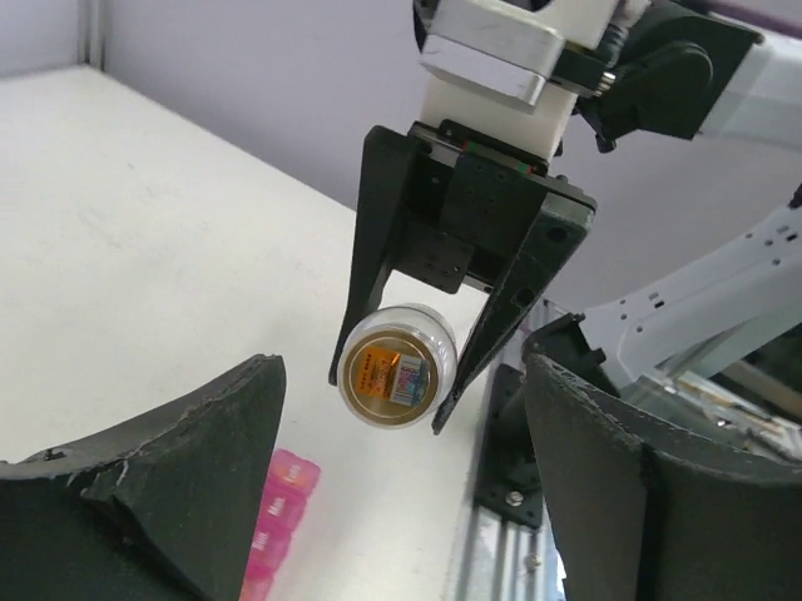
> What's the lateral misalignment of the small round bottle at (396,369) relative to the jaws in millimeters? A rough figure will do.
2 millimetres left
> Work out how far the small round bottle at (396,369) is from the camera's viewpoint. [millimeters] A rough figure will do.
~185 millimetres
